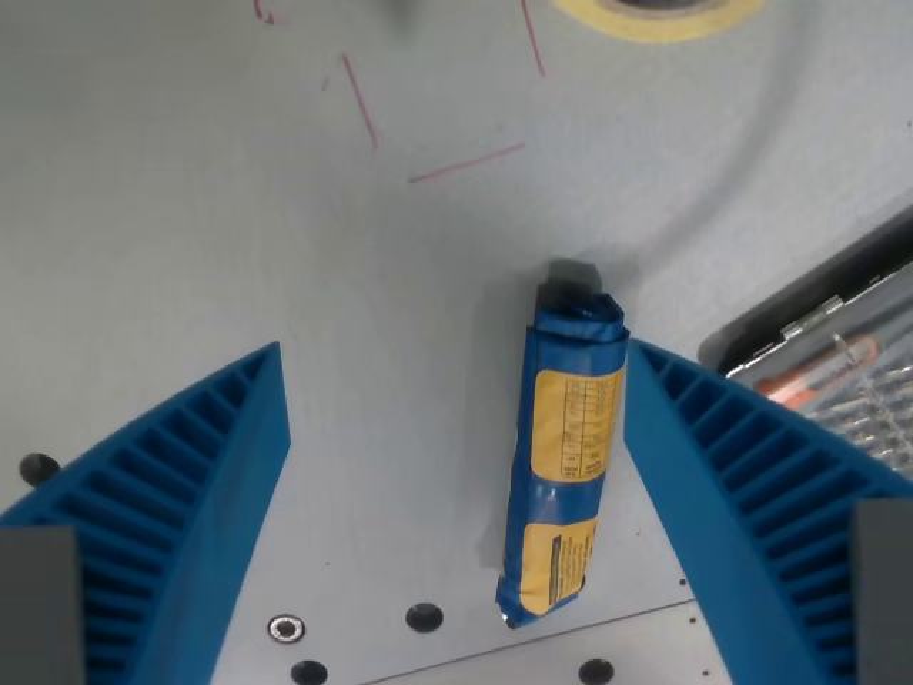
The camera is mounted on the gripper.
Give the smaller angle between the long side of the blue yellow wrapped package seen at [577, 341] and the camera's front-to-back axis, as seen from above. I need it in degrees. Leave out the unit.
7
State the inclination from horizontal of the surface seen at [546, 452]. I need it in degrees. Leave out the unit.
21
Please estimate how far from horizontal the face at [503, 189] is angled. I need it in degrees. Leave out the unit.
0
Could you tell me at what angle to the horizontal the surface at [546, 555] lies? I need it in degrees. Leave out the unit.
1
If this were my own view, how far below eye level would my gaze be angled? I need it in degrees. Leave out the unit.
65
